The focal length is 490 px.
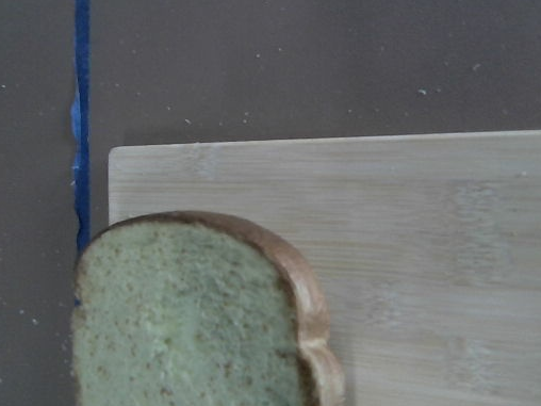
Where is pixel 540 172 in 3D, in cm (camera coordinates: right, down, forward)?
(9.5, -1.1, 17.5)

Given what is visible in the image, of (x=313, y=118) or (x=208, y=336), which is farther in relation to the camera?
(x=313, y=118)

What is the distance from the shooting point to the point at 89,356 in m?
0.178

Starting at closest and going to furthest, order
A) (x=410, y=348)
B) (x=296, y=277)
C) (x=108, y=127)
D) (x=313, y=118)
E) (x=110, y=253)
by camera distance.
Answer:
(x=296, y=277)
(x=110, y=253)
(x=410, y=348)
(x=313, y=118)
(x=108, y=127)

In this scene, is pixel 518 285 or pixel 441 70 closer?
pixel 518 285

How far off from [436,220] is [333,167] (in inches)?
1.74

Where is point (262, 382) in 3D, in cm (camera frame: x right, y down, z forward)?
(-0.2, 5.4, 15.2)

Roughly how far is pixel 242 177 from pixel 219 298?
0.071 m

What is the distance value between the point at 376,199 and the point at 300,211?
1.24 inches

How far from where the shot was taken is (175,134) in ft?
0.796

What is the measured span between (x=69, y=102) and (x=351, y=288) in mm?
179

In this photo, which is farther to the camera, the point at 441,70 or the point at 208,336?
the point at 441,70

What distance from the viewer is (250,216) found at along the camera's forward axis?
21.4 cm

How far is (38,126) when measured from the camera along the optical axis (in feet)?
0.893

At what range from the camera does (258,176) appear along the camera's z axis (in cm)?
21.2

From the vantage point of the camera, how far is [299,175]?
0.205 metres

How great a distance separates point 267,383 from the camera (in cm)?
15.1

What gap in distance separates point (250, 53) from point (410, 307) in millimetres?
131

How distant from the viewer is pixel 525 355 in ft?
0.588

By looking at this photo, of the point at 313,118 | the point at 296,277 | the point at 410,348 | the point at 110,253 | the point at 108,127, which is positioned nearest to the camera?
the point at 296,277

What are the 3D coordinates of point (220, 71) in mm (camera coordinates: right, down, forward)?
(-24, -63, 232)

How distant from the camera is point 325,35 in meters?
0.214
